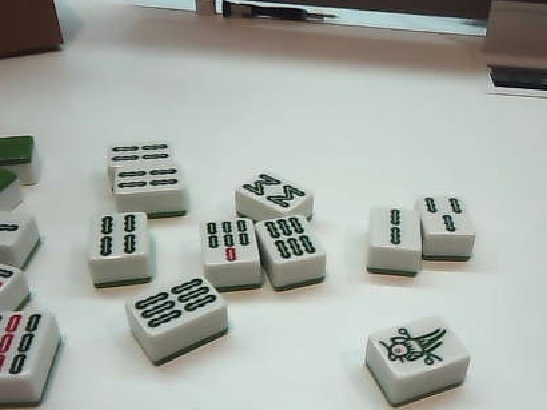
<question>Set the gripper width for the loose tile seen at (x=178, y=318): how wide is it?
a. 1.1 centimetres
b. 2.9 centimetres
c. 1.8 centimetres
d. 4.7 centimetres</question>
<answer>d.</answer>
